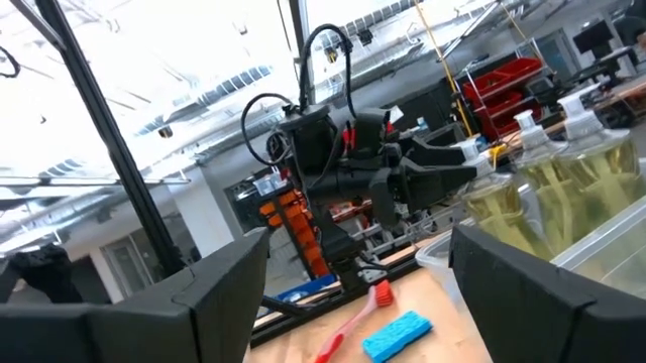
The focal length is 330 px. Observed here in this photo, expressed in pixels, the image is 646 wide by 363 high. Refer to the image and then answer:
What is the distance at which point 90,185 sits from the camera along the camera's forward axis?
4.353 meters

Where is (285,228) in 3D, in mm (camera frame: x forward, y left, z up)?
(2880, 346, -403)

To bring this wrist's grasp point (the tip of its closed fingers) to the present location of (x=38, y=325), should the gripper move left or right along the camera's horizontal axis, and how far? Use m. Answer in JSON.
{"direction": "left", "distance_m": 0.041}

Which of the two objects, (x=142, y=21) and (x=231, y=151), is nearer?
(x=142, y=21)

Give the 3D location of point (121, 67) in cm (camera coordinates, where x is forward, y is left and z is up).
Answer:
(327.3, 206.7, 118.4)

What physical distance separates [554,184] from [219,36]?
150.34 inches

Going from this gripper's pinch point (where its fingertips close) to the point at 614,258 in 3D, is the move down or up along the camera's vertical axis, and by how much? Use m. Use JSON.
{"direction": "down", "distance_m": 0.042}

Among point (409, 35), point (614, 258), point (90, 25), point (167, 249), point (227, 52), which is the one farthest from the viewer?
point (409, 35)

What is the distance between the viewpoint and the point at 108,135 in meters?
0.738

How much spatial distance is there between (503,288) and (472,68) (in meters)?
5.652

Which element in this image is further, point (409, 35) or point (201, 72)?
point (409, 35)

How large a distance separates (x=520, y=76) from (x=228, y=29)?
3.850 metres

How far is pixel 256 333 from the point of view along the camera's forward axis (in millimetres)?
767

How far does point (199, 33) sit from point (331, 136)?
11.687ft

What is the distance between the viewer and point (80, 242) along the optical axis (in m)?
4.896

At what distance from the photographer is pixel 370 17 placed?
4.064 metres

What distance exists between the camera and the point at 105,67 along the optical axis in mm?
3179

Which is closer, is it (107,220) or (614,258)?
(614,258)

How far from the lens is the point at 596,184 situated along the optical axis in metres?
0.320

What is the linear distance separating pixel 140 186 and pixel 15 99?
10.869ft

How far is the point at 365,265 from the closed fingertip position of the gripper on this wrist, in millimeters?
742

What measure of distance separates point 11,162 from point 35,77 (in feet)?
4.629

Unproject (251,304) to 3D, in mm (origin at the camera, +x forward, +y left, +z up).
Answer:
(89, 20, -33)

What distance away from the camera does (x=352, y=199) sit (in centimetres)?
41.1

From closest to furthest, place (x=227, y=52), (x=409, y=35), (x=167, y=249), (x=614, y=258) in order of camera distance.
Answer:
(x=614, y=258) < (x=167, y=249) < (x=227, y=52) < (x=409, y=35)

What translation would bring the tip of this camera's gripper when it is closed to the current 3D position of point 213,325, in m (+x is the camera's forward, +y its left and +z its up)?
(-0.043, 0.033, -0.011)

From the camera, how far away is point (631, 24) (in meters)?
4.554
